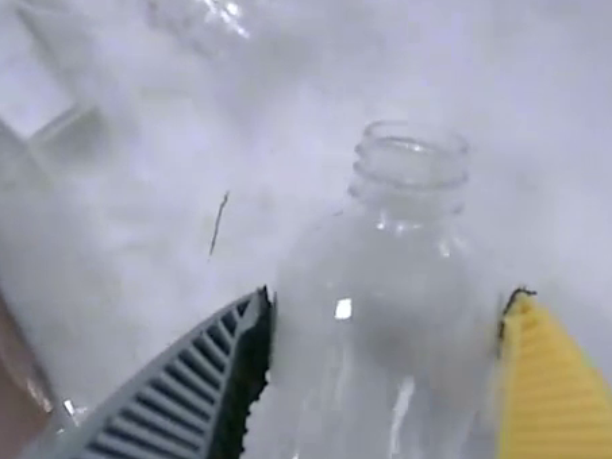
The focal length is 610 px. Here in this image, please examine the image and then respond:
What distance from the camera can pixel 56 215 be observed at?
17.3 cm

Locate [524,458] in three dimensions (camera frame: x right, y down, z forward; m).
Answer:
(0.031, 0.032, 0.087)

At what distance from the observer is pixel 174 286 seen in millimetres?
168

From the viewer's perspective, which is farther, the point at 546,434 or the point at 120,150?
the point at 120,150

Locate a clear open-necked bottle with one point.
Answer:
(383, 338)

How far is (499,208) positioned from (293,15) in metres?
0.060

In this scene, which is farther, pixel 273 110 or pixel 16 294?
pixel 16 294

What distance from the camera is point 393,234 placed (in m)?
0.130

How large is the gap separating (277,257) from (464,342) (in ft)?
0.163

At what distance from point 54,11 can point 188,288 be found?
7.6 cm

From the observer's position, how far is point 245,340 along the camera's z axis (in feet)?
0.376

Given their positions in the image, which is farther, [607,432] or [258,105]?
[258,105]

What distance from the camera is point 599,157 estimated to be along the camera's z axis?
0.118 m

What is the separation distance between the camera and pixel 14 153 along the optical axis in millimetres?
168

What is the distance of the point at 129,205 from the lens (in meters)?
0.163

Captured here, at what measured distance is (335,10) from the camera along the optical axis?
12.7 centimetres

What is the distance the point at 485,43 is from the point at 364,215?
4.3cm

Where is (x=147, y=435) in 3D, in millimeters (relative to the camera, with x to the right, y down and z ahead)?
(-23, 30, 91)
